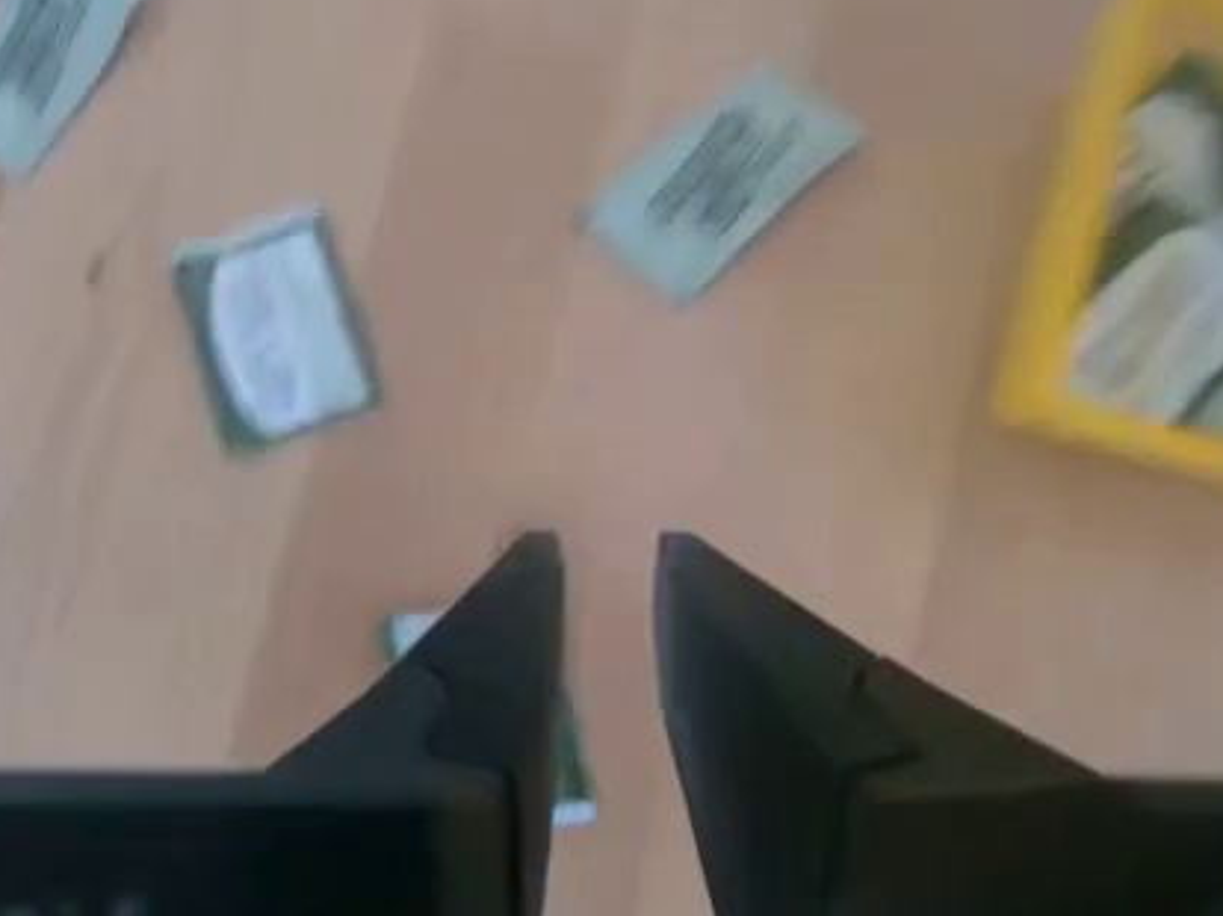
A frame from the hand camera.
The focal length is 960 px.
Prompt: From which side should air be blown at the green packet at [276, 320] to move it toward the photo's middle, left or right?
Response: left

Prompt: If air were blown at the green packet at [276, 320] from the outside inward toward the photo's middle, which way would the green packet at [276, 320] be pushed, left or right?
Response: right

